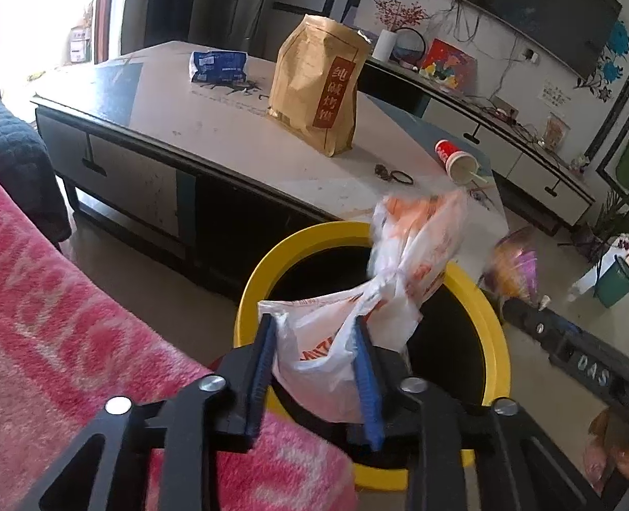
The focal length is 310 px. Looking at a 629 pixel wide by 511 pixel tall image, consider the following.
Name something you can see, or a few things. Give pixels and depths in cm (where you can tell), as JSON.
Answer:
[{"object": "pink blanket", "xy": [35, 301]}, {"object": "brown paper bag", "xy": [321, 81], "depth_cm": 49.6}, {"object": "blue packet", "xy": [219, 65], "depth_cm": 71.3}, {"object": "tipped red cup", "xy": [458, 160], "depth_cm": 65.4}, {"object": "coffee table", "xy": [224, 137], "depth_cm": 54.8}, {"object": "yellow-rimmed black bin", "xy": [489, 321], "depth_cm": 30.0}]

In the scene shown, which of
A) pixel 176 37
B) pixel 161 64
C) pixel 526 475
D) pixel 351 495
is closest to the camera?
pixel 526 475

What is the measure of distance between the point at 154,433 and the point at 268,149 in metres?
0.552

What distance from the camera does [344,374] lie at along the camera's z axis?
105mm

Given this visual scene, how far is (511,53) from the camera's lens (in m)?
1.363

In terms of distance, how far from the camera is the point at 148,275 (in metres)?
0.796

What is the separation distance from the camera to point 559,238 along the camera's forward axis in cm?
172.2

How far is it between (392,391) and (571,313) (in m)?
1.911

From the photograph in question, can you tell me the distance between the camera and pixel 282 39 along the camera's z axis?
182.5 cm

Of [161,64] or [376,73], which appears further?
[376,73]

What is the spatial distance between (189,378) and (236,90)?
2.492ft

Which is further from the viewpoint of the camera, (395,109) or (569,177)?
(569,177)

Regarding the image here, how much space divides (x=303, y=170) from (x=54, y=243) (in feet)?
1.855

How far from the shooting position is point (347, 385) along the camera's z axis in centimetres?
10.6

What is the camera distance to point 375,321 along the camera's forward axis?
131 mm

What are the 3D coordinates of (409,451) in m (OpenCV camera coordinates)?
(0.023, 0.048, 0.063)

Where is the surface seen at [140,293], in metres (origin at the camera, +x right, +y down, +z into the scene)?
(-0.473, 0.107, 0.755)

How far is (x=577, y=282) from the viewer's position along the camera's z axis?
1.536m
